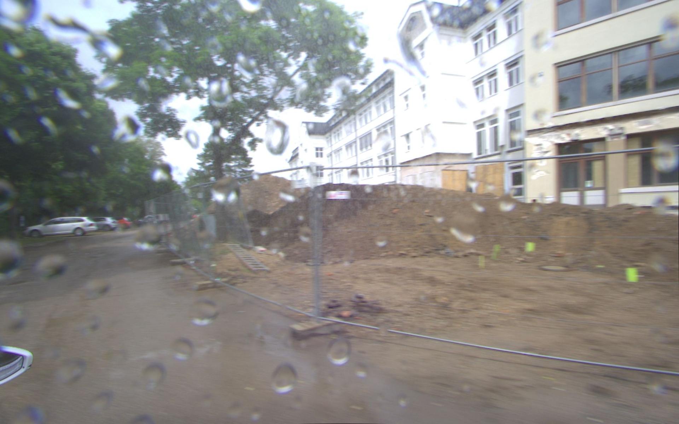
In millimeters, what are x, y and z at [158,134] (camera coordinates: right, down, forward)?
(-7327, -3249, 14036)

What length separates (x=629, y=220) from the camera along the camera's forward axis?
935 centimetres

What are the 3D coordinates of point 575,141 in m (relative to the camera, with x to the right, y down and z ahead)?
(12.70, -4.00, 18.72)

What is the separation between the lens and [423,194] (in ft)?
41.2

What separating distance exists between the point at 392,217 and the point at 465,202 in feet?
9.36

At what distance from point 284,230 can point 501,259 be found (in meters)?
7.64

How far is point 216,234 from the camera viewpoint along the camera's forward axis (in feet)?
43.5

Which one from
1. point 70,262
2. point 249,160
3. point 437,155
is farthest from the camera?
point 437,155

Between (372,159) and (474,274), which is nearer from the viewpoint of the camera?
(474,274)

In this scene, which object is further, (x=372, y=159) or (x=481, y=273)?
(x=372, y=159)

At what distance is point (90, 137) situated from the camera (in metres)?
19.4

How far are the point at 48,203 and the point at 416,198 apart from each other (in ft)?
113

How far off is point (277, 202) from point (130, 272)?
53.7 ft

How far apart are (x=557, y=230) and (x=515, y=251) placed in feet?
4.51

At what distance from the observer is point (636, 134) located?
17.0m

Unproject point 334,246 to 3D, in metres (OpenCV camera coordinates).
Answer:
(-0.18, 0.85, 10.88)

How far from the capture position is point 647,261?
8238 millimetres

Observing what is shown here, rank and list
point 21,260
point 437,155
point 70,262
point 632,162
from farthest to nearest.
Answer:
point 437,155
point 632,162
point 21,260
point 70,262

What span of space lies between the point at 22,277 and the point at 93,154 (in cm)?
1337

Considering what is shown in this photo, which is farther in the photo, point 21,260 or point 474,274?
point 21,260

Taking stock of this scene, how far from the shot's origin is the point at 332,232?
11529 millimetres

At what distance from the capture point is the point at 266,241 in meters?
13.4

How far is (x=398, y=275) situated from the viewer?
25.0 feet
